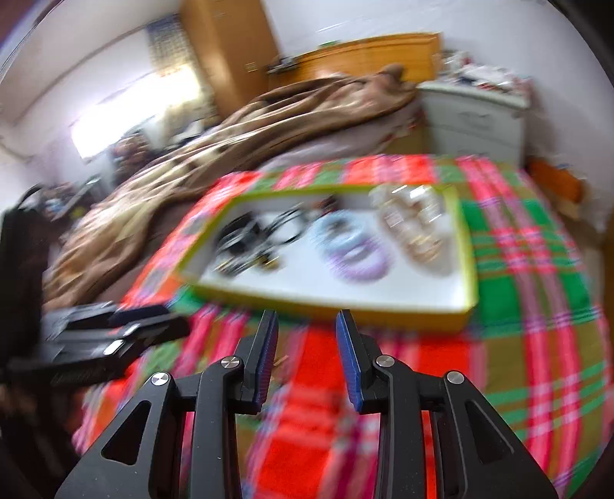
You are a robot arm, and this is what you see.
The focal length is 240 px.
- What's the z-distance of pixel (132, 129) from the camera in cm? Digits only.
= 167.3
- Tell me how much more distant pixel (470, 128) is than pixel (379, 160). Answer in cm. Digits only.
= 22.6
- Report the depth value at pixel (377, 214). Answer in cm. Digits only.
= 25.0
- What's the camera's distance to pixel (196, 132) in cm? Digits only.
= 192.1
- Along the viewing direction, how far away is pixel (372, 399) in cm? Digits only.
= 6.4
